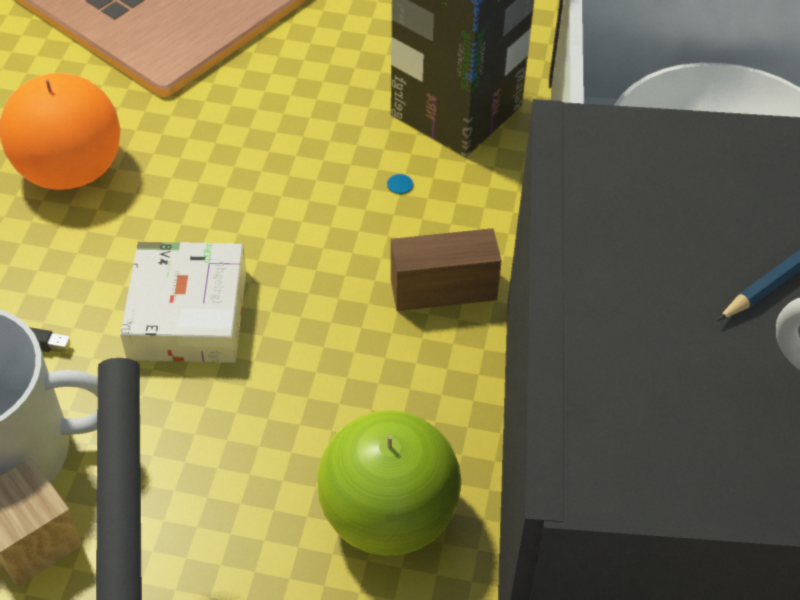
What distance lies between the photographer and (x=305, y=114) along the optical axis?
998mm

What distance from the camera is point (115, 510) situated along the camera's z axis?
63.8cm

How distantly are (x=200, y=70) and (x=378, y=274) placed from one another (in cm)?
24.4

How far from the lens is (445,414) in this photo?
830 mm

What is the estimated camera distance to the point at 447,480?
730 mm

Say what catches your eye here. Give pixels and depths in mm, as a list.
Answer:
- box [184,302]: 846 mm
- mug [39,405]: 749 mm

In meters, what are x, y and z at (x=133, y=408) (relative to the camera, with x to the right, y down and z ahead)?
(-0.136, 0.056, 0.668)

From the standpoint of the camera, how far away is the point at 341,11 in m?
1.074

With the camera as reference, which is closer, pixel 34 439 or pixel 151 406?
pixel 34 439

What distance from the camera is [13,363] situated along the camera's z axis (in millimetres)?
809

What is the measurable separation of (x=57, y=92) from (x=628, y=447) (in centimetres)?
50.0

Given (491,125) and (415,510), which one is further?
(491,125)

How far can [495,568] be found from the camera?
0.764m

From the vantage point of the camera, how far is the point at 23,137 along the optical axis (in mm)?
892

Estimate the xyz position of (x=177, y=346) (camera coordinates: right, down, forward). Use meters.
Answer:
(-0.143, 0.030, 0.839)

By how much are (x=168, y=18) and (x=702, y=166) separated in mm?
510

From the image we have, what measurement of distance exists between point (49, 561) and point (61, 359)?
14.9 cm

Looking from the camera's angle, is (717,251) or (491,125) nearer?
(717,251)
